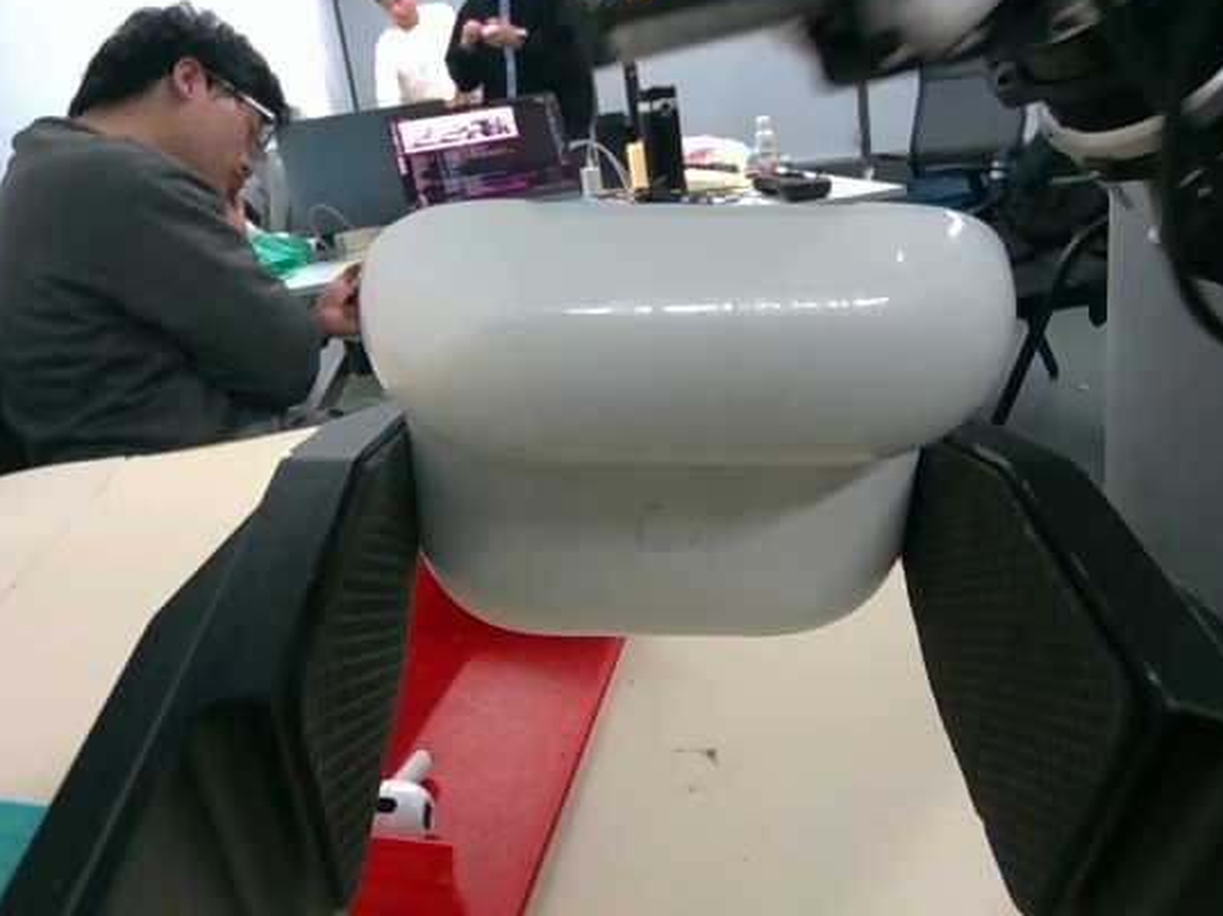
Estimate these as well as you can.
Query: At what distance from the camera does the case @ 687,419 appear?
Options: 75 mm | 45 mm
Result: 75 mm
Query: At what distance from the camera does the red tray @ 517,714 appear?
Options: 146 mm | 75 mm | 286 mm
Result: 286 mm
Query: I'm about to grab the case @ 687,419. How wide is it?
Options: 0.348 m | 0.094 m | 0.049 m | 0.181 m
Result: 0.049 m
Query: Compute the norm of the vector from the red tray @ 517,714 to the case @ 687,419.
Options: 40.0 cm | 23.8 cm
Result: 23.8 cm
